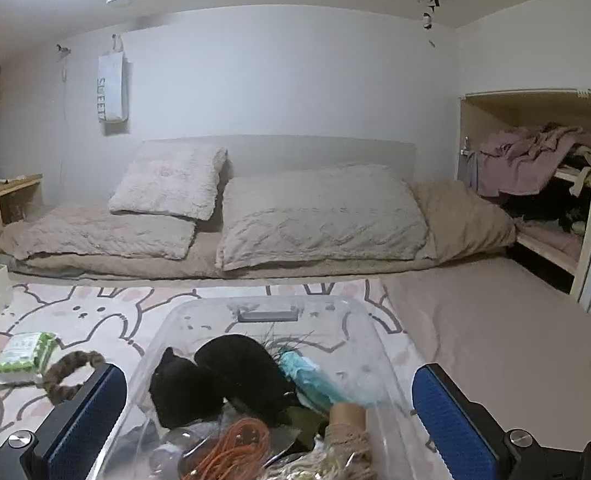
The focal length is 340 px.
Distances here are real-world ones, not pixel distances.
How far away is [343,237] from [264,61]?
79.1 cm

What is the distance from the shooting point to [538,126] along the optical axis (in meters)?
1.124

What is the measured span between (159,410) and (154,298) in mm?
603

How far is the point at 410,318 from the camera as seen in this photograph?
750 millimetres

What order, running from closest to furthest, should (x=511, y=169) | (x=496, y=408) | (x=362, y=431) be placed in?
(x=362, y=431) < (x=496, y=408) < (x=511, y=169)

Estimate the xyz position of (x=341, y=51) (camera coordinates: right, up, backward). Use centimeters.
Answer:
(20.1, 78.6, -124.6)

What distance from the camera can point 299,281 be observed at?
970 mm

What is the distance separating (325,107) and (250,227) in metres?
0.635

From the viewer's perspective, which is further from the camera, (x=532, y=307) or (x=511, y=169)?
(x=511, y=169)

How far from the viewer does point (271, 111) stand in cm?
130.7

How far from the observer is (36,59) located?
1.083 meters

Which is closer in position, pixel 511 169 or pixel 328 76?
pixel 511 169

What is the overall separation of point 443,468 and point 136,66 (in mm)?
1593

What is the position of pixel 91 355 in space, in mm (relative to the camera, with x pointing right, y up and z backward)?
(-421, -233, -578)

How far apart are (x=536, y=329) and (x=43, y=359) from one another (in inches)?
45.18

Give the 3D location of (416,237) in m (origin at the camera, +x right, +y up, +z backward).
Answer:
(0.389, 0.013, -1.039)

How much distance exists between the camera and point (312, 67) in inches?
49.59

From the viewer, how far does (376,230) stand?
3.414 feet

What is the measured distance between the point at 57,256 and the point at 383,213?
110.3 centimetres

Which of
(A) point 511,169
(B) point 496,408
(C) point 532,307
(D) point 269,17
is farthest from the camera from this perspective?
(D) point 269,17

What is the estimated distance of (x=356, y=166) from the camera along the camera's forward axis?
49.43 inches

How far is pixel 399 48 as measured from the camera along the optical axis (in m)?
1.254

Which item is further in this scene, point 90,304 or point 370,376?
point 90,304
